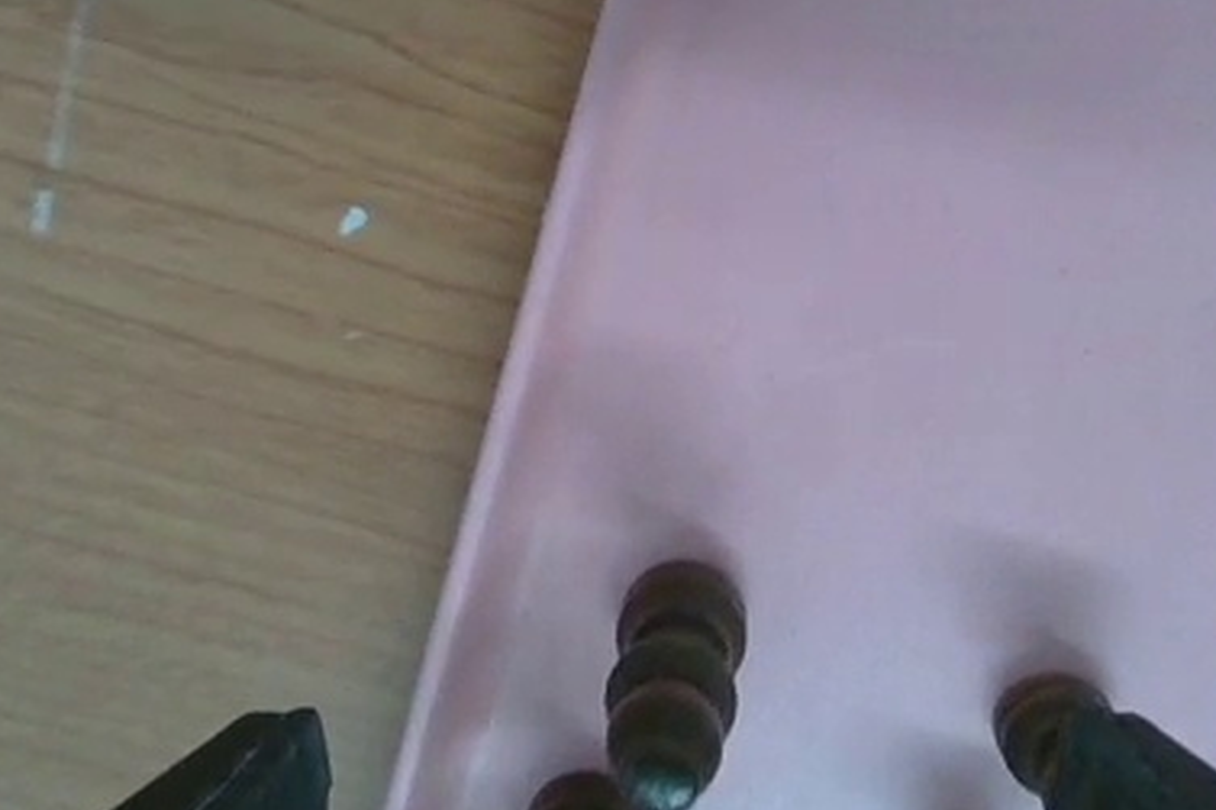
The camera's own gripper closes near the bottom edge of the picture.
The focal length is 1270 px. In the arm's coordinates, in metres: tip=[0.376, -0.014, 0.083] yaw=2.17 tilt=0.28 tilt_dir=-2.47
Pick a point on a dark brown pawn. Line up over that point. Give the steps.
Dark brown pawn: at (672, 701)
Spot straight below the gripper: (705, 527)
Gap right in the picture ≈ -0.003 m
Gap up in the picture ≈ -0.009 m
Picture right, in the arm's axes = (cos(yaw), sin(yaw)) = (cos(2.17), sin(2.17)) = (-0.564, 0.826)
Picture up, in the arm's axes = (-sin(yaw), cos(yaw)) = (-0.826, -0.564)
Move = gap right × picture right + gap up × picture up = -0.003 × (-0.564, 0.826) + (-0.009) × (-0.826, -0.564) = (0.009, 0.003) m
Target = tip + move = (0.376, -0.014) + (0.009, 0.003) = (0.385, -0.011) m
Length of the move = √(0.009² + 0.003²) = 0.009 m
Lined up before the move (within 0.02 m)? 0.009 < 0.02, so yes
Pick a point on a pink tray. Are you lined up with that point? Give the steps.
Pink tray: at (1124, 243)
Spot straight below the gripper: (705, 527)
Gap right in the picture ≈ 0.051 m
Gap up in the picture ≈ 0.036 m
Picture right, in the arm's axes = (cos(yaw), sin(yaw)) = (cos(2.17), sin(2.17)) = (-0.564, 0.826)
Picture up, in the arm's axes = (-sin(yaw), cos(yaw)) = (-0.826, -0.564)
Move = gap right × picture right + gap up × picture up = 0.051 × (-0.564, 0.826) + 0.036 × (-0.826, -0.564) = (-0.058, 0.022) m
Target = tip + move = (0.376, -0.014) + (-0.058, 0.022) = (0.318, 0.008) m
Length of the move = √((-0.058)² + 0.022²) = 0.062 m
Lined up (within 0.02 m)? 0.062 ≥ 0.02, so no
